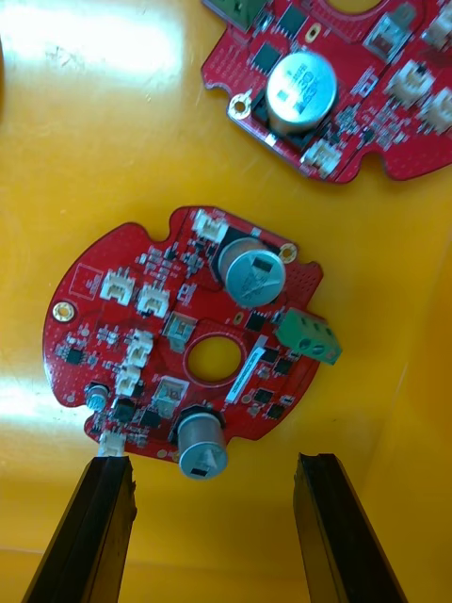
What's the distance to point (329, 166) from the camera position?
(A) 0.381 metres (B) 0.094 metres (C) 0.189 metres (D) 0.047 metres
(B) 0.094 metres
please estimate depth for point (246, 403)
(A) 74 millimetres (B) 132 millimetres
(B) 132 millimetres
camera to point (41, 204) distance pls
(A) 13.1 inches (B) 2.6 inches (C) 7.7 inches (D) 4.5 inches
(D) 4.5 inches
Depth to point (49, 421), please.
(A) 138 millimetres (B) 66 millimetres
(A) 138 millimetres
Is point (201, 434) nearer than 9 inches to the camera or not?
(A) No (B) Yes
(B) Yes
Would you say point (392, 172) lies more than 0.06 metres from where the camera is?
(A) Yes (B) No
(A) Yes
